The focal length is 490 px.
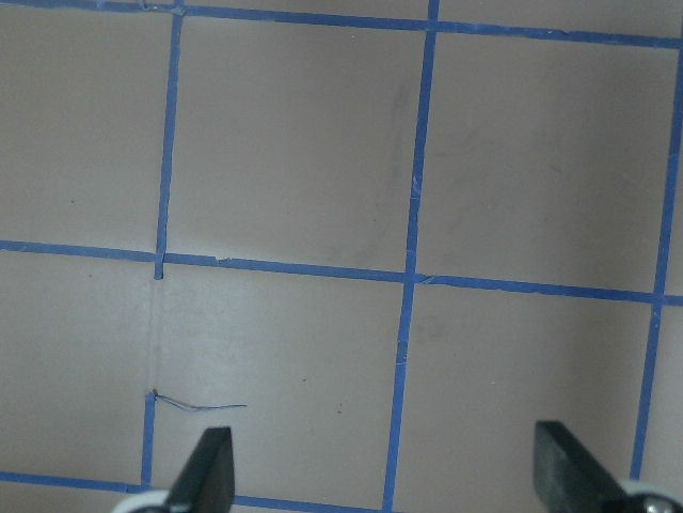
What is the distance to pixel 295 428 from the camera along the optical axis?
49.6 centimetres

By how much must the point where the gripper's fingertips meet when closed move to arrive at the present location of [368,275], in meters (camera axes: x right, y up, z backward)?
(0.010, 0.039, -0.324)

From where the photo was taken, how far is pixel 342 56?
1.551ft

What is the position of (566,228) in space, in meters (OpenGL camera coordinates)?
(0.210, 0.024, -0.474)

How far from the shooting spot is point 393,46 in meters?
0.471

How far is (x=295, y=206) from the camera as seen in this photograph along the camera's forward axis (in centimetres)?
48.3

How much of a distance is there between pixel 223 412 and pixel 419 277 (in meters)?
0.239

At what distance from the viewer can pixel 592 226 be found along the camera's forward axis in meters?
0.473

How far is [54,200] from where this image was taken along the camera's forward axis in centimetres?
49.1

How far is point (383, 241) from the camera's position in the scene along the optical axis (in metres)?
0.482

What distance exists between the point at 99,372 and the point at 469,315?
1.232ft

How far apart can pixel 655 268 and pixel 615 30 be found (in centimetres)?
22.9

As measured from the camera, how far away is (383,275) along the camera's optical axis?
483 millimetres

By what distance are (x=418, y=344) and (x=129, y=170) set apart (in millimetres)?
333

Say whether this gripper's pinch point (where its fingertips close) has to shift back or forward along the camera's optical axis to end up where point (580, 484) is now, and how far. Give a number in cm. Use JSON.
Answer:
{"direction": "back", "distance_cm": 4.3}

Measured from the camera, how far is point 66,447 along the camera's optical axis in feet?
1.659

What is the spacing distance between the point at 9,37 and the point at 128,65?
124mm

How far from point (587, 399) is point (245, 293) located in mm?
352

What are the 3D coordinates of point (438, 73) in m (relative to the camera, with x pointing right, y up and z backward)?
(0.086, 0.172, -0.470)

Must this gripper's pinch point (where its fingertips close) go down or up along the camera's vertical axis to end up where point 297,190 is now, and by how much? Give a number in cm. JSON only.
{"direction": "up", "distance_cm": 12.1}

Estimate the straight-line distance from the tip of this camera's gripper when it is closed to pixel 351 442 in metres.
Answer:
0.359

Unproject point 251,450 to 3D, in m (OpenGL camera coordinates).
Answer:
(-0.098, -0.199, -0.499)
